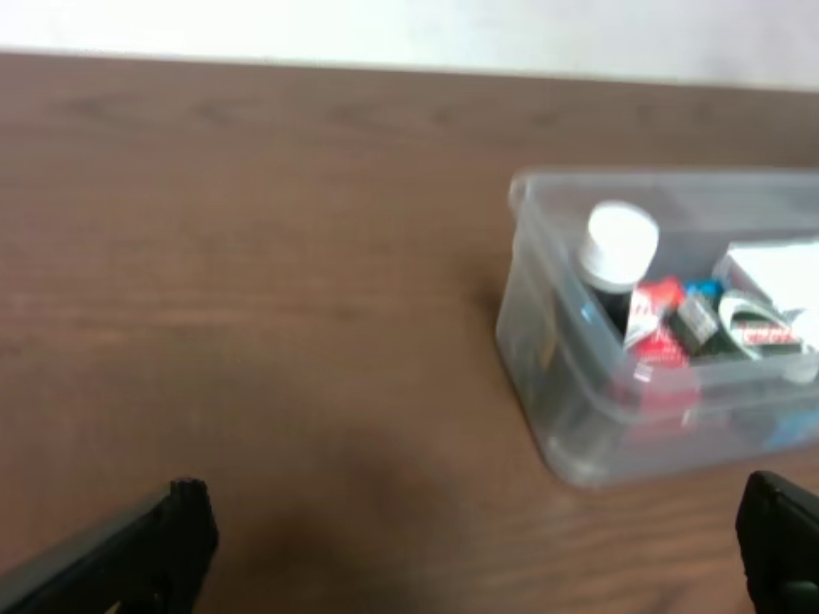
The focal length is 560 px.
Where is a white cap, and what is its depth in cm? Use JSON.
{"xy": [616, 253], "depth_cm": 21.7}
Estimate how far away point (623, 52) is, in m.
0.64
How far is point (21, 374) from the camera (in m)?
0.26
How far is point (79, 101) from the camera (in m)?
0.43
